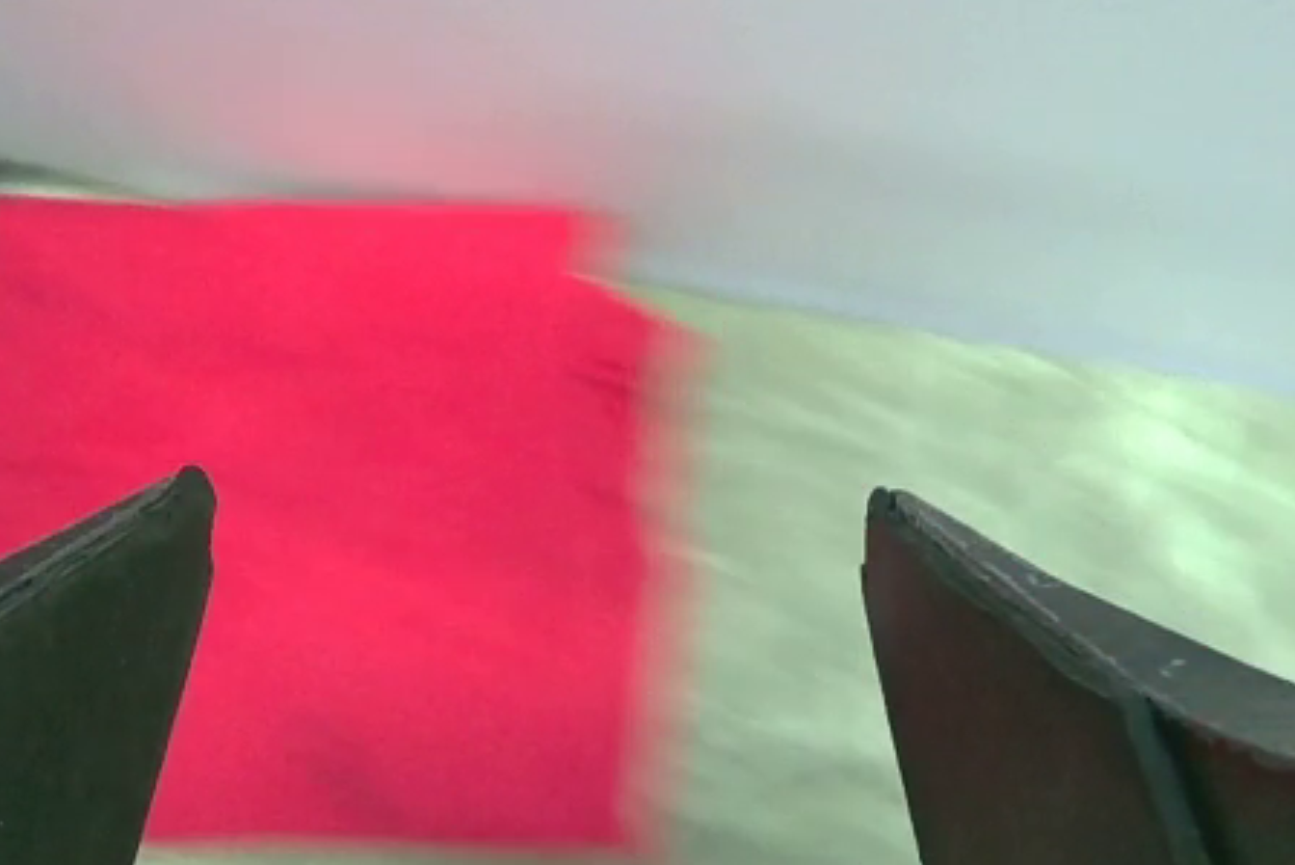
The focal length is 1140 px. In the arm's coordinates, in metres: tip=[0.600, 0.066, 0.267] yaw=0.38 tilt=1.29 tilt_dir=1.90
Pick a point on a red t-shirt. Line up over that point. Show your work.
Red t-shirt: pixel (281, 513)
Spot straight below the gripper: (458, 713)
Offset right in the picture ~ -0.064 m
Offset up in the picture ~ 0.064 m
Picture right, in the arm's axes = (cos(yaw), sin(yaw)) = (cos(0.38), sin(0.38)) = (0.929, 0.371)
Picture up, in the arm's axes = (-sin(yaw), cos(yaw)) = (-0.371, 0.929)
Move = offset right * picture right + offset up * picture up = -0.064 * (0.929, 0.371) + 0.064 * (-0.371, 0.929) = (-0.083, 0.036) m
Goal = tip + move = (0.600, 0.066) + (-0.083, 0.036) = (0.517, 0.102) m
Distance to move = sqrt((-0.083)**2 + 0.036**2) = 0.090 m
Lined up to begin with (within 0.02 m)? 0.090 >= 0.02, so no
